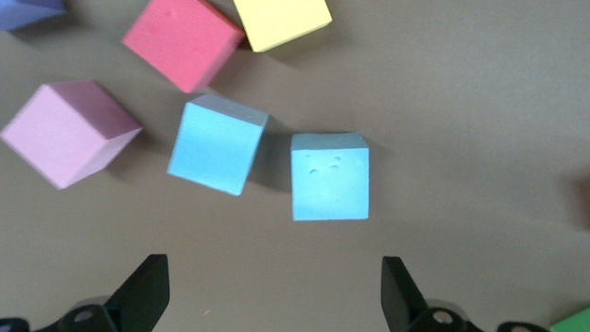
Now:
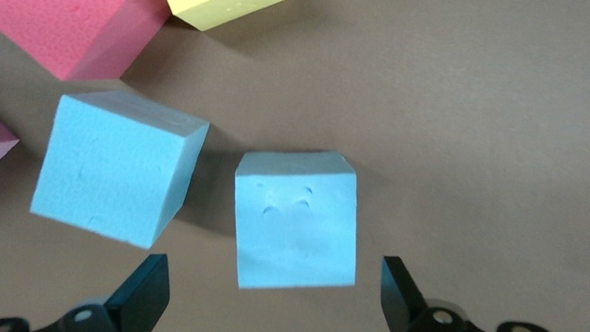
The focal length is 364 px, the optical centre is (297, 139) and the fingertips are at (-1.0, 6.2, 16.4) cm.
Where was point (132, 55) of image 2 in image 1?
[216, 70]
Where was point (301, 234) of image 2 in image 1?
[333, 187]
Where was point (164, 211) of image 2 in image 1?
[247, 172]
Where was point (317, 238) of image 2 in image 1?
[343, 190]
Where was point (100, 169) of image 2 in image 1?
[209, 147]
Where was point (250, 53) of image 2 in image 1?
[295, 66]
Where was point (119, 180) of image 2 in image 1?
[221, 153]
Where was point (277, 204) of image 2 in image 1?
[318, 167]
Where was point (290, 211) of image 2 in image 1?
[326, 172]
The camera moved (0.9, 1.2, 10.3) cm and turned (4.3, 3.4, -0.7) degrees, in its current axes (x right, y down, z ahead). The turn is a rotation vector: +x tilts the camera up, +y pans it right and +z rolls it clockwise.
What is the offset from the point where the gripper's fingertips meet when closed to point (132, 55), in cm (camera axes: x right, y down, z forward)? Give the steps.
In image 1: (216, 70)
Lens distortion: small
With the camera's turn undone = (216, 70) rotated by (-4.3, -3.4, 0.7) degrees = (195, 96)
Parallax in x = 195 - 132 = 63 px
Pixels from centre = 195 - 297 = -102 px
Depth = (focal length × move right - pixels from centre × move ahead) / parallax = (364 × 0.9 - (-102) × 10.3) / 63 = (327.6 - (-1050.6)) / 63 = 1378.2 / 63 = 21.9 cm
Right of the camera = (x - centre x) × depth / focal length = (132 - 297) × 21.9 / 364 = -9.9 cm
Down from the camera = (y - centre y) × depth / focal length = (55 - 139) × 21.9 / 364 = -5.1 cm
From the fingertips = (right, down, depth) - fingertips = (-9.9, -5.1, 21.9) - (-1.0, 6.2, 16.4) = (-8.9, -11.3, 5.5) cm
If I closed now, would that point be between the fingertips? no
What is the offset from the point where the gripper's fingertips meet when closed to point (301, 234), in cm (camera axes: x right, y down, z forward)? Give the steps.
In image 1: (333, 187)
Lens distortion: small
With the camera's turn undone = (333, 187) rotated by (-4.3, -3.4, 0.7) degrees = (311, 215)
Parallax in y = 215 - 234 = -19 px
Pixels from centre = 215 - 139 = 76 px
Depth = (focal length × move down - pixels from centre × move ahead) / parallax = (364 × 1.2 - 76 × 10.3) / (-19) = (436.8 - 782.8) / (-19) = -346 / (-19) = 18.2 cm
Right of the camera = (x - centre x) × depth / focal length = (301 - 297) × 18.2 / 364 = 0.2 cm
Down from the camera = (y - centre y) × depth / focal length = (234 - 139) × 18.2 / 364 = 4.8 cm
From the fingertips = (right, down, depth) - fingertips = (0.2, 4.8, 18.2) - (-1.0, 6.2, 16.4) = (1.2, -1.4, 1.8) cm
If I closed now, would that point be between the fingertips? no
